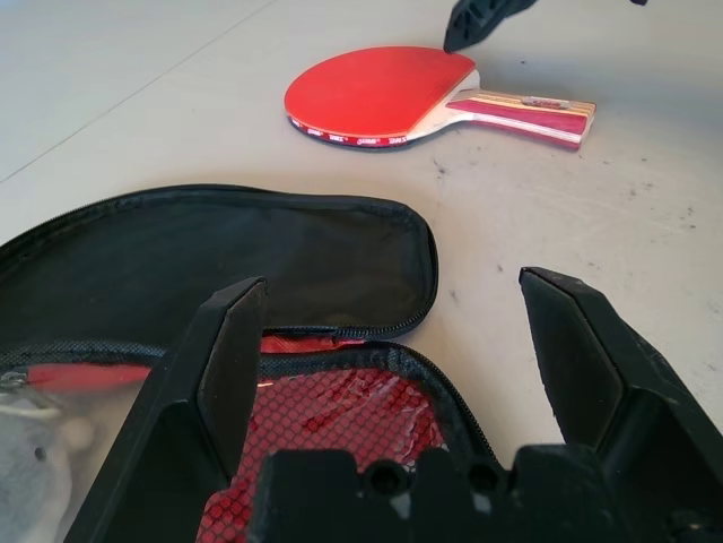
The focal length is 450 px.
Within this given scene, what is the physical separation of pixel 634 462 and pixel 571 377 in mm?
19

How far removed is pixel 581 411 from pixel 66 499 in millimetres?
172

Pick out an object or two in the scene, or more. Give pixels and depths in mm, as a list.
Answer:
- ping-pong paddle [377, 96]: 333 mm
- open case [249, 255]: 235 mm

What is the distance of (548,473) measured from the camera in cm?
6.0

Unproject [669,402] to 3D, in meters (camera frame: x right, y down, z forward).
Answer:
(0.048, 0.020, 0.069)

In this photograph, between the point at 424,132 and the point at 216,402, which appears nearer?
the point at 216,402

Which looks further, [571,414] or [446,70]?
[446,70]

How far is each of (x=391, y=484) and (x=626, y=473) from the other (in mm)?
45

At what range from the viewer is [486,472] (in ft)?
0.20

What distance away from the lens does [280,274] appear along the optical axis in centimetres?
22.4

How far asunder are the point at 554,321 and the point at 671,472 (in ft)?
0.12

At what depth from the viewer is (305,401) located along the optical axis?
0.563 ft

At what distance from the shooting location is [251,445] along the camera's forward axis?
0.16m

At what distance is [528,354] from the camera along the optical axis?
19.3 cm

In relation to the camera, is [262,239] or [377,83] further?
[377,83]

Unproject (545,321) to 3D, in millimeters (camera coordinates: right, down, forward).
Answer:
(43, 11, 104)

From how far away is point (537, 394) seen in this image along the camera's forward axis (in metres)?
0.18

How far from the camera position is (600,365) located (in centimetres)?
8.0
